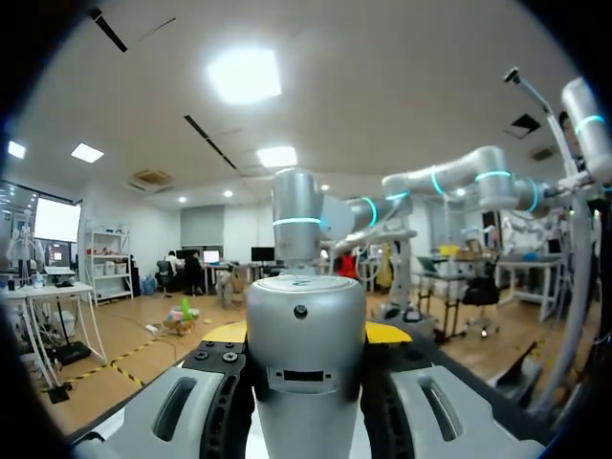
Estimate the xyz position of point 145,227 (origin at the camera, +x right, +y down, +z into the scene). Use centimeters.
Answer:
(-428.4, -24.6, 398.4)

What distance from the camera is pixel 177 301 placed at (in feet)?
11.543

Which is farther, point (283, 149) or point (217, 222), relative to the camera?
point (217, 222)

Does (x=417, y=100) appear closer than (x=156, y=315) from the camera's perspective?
Yes

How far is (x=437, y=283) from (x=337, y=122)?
3345mm

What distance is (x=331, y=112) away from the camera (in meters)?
2.072

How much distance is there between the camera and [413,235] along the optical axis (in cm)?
190.9

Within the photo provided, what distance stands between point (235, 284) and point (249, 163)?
2.171 m

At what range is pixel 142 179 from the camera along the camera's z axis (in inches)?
118.97

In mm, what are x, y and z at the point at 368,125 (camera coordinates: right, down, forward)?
(770, -1473, 2328)

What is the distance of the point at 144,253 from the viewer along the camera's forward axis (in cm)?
390.1

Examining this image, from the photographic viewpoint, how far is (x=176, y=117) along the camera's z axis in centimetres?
169.5

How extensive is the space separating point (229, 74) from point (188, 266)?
15.219ft

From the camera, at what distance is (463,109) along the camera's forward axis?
1.578m

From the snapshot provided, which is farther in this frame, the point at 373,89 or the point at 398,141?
the point at 398,141

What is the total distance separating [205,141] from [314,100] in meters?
1.628

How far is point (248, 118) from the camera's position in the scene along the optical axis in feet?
6.783

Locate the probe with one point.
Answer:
(306, 374)
